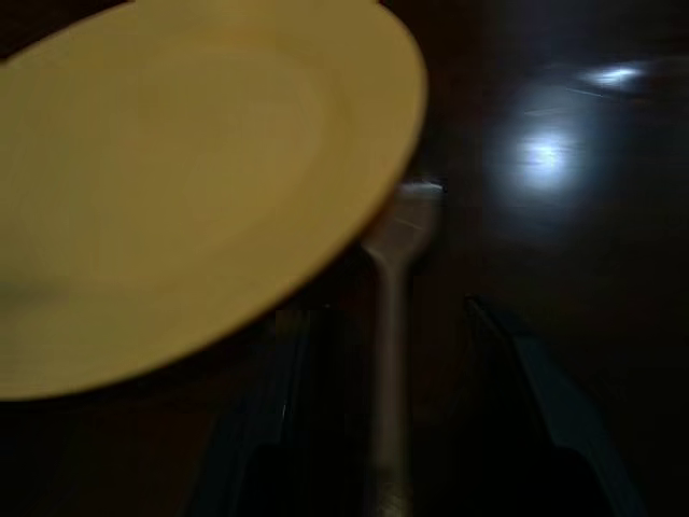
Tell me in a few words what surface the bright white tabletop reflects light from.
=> The tabletop is dark, not white.
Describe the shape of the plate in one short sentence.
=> The plate is round with a wide, smooth rim.
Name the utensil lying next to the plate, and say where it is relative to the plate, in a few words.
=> a fork, to the right of the plate
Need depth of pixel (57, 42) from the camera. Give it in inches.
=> 8.4 inches
